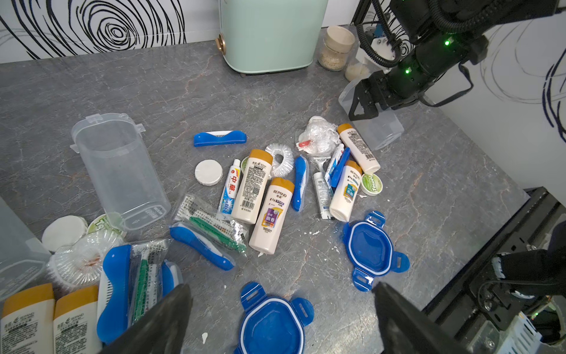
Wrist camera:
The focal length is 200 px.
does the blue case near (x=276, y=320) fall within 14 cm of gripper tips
No
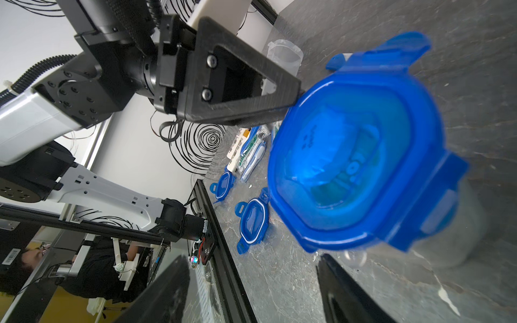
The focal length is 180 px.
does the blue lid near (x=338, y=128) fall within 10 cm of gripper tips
Yes
